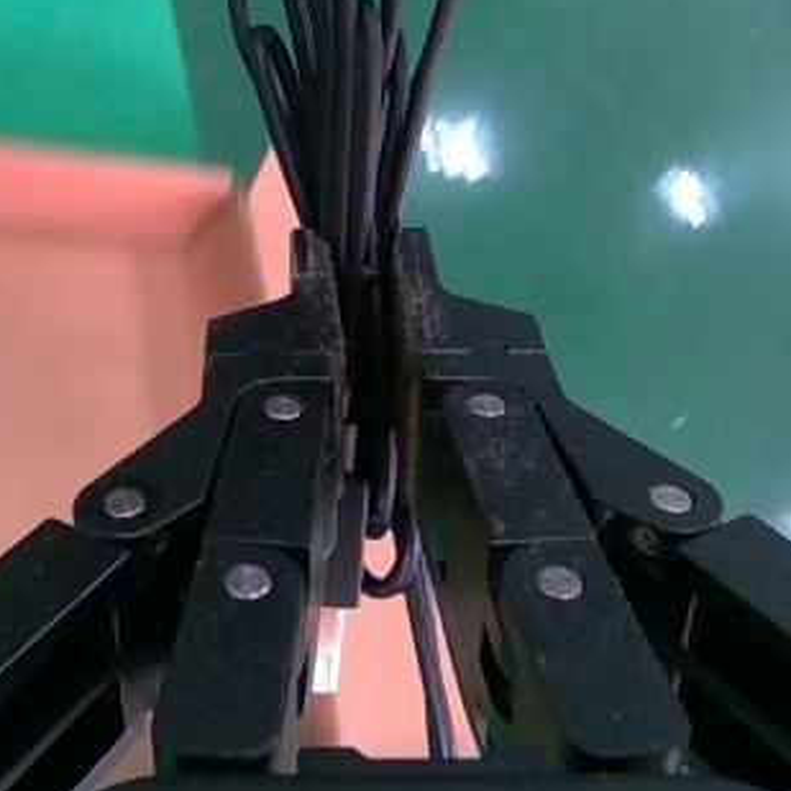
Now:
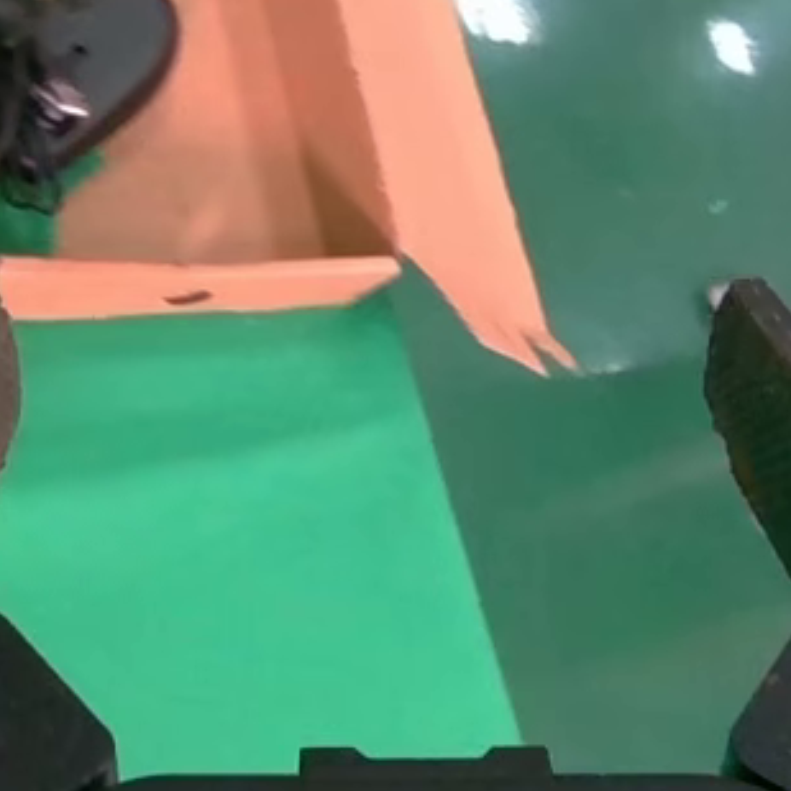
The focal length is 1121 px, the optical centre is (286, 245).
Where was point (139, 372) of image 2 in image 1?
out of view
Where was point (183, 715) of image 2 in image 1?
out of view
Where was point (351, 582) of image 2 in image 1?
out of view
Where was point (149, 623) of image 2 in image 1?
out of view
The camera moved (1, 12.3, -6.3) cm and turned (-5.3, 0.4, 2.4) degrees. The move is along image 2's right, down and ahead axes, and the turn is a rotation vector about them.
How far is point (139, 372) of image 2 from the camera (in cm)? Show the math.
Match in image 1: out of view, so can't triangulate
Depth by eye ≈ 46.6 cm
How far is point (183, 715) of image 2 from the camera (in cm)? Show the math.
Match in image 1: out of view, so can't triangulate
Depth by eye ≈ 41.9 cm
